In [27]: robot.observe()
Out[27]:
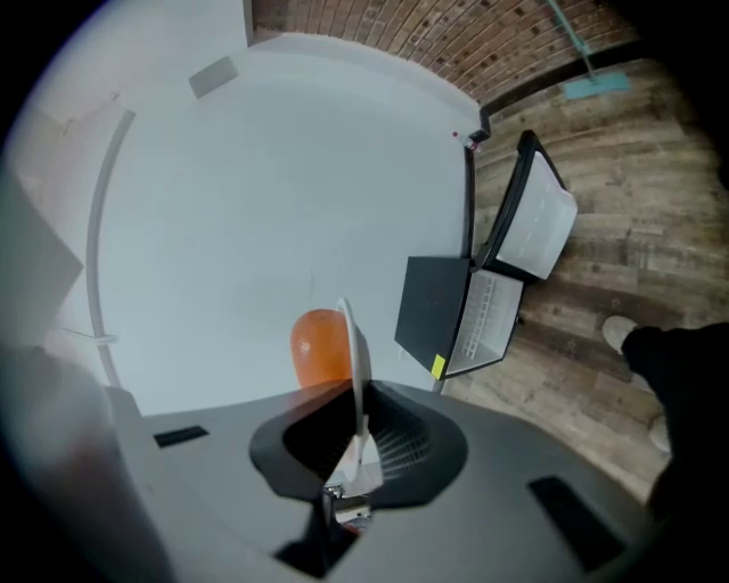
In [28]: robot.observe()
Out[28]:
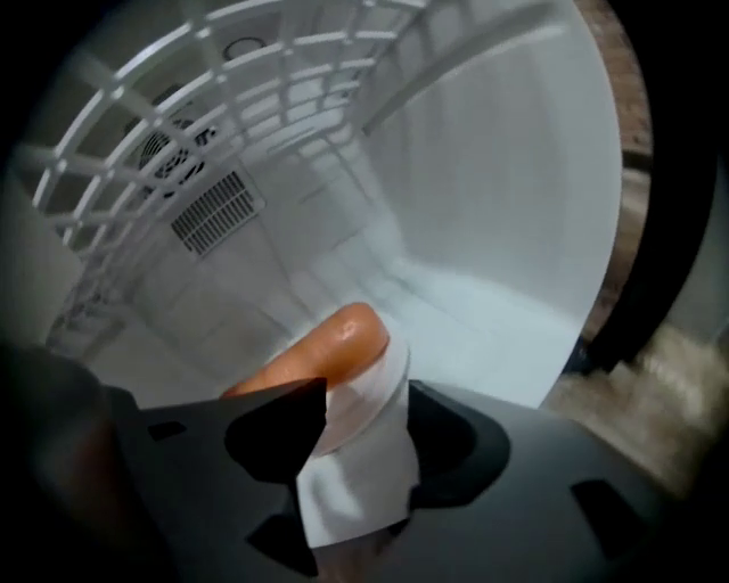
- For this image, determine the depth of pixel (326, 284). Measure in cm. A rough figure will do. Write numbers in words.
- nineteen centimetres
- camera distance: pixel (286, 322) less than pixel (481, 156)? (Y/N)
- N
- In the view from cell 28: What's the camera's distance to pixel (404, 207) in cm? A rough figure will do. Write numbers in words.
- eighteen centimetres
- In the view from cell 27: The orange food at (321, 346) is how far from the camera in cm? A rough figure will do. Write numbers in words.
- eleven centimetres
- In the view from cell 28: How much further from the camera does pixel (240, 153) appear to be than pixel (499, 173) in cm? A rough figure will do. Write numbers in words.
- three centimetres
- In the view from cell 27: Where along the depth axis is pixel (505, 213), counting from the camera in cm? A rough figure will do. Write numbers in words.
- thirty-five centimetres
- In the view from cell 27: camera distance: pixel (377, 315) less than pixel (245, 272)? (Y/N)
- N
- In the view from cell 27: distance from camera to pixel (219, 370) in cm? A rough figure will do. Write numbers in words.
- fifty-nine centimetres
